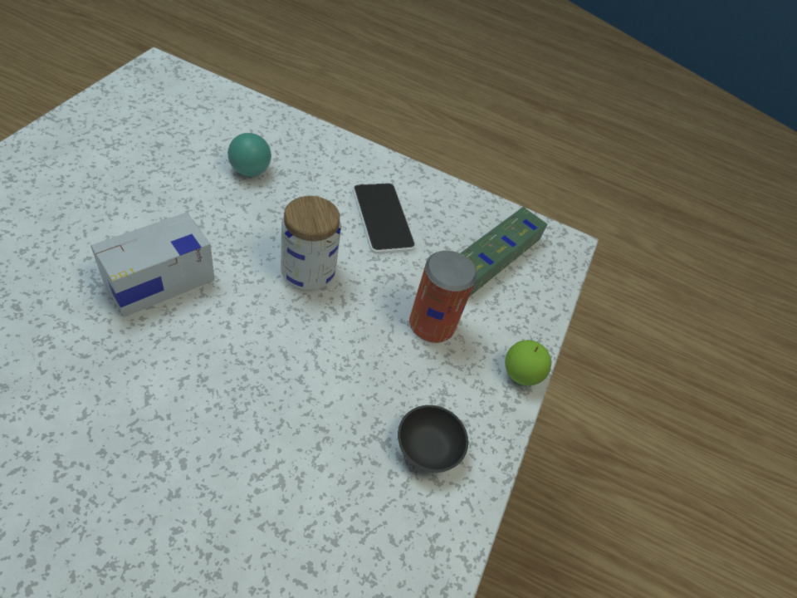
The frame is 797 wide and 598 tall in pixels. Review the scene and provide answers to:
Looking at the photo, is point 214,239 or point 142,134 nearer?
point 214,239

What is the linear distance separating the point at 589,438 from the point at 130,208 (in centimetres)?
124.8

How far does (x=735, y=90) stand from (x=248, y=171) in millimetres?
2772

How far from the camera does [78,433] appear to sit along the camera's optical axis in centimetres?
66.8

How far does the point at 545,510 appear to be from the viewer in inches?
57.00

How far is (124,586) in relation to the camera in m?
0.584

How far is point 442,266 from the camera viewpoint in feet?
2.447

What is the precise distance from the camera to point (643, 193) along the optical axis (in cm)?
228.7

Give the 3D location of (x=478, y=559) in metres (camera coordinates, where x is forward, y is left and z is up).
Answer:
(0.655, -0.087, -0.283)

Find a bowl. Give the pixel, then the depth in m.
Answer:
(432, 438), 0.730 m

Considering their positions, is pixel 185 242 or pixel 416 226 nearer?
pixel 185 242

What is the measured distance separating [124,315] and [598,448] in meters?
1.245

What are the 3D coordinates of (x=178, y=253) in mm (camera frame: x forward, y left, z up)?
(751, 275, 56)

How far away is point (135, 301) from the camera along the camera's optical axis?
2.494 feet

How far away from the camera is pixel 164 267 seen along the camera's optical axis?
749mm

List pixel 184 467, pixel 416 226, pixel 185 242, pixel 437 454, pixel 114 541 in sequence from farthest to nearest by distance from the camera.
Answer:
pixel 416 226 → pixel 185 242 → pixel 437 454 → pixel 184 467 → pixel 114 541

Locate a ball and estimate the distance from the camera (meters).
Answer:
(249, 154), 0.915 meters

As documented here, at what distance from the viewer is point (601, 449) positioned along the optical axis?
5.167ft

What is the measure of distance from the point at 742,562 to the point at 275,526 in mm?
1312
